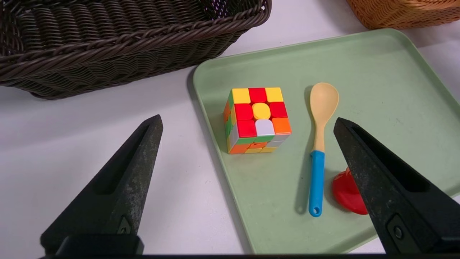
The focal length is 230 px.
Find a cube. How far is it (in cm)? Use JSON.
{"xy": [256, 119], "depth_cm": 23.1}
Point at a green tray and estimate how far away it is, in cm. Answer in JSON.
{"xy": [396, 100], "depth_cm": 35.0}
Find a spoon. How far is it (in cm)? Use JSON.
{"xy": [325, 94], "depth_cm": 31.7}
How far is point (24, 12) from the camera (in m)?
0.284
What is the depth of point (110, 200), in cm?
7.1
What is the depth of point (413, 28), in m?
0.429
